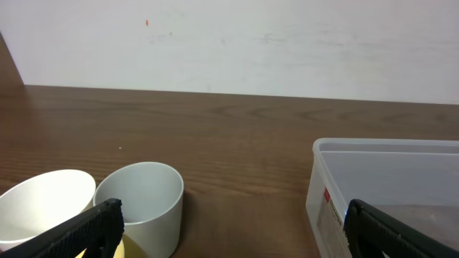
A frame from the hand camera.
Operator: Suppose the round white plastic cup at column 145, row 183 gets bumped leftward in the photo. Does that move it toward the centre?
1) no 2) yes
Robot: 1) no
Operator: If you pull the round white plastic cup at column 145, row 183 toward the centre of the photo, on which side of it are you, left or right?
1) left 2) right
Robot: 2) right
